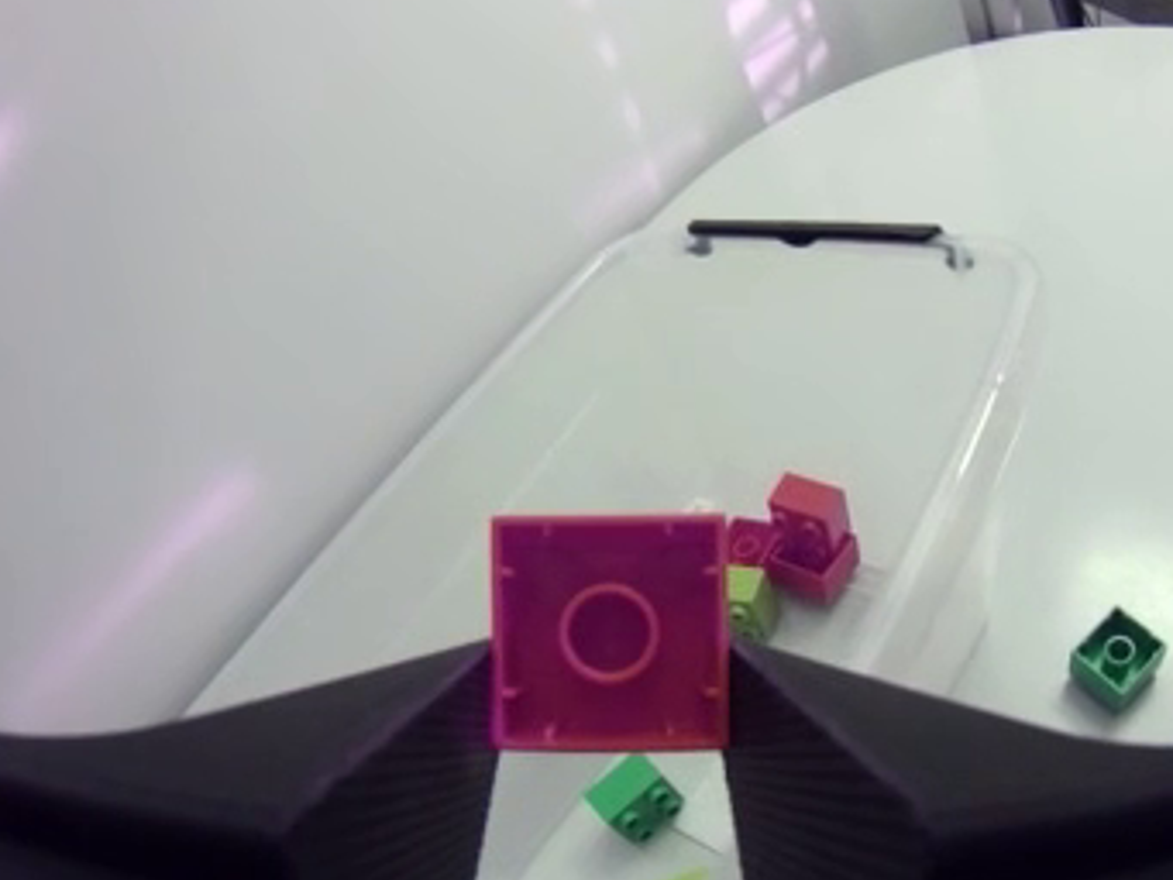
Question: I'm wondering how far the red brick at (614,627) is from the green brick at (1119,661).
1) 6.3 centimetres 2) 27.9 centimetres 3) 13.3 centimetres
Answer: 2) 27.9 centimetres

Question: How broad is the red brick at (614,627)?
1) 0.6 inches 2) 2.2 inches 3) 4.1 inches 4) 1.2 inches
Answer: 4) 1.2 inches

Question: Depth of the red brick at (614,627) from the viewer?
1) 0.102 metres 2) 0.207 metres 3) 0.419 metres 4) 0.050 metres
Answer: 1) 0.102 metres

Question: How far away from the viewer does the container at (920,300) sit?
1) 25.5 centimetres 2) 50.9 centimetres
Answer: 1) 25.5 centimetres

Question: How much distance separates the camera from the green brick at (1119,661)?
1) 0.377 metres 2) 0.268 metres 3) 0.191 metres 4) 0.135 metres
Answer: 2) 0.268 metres

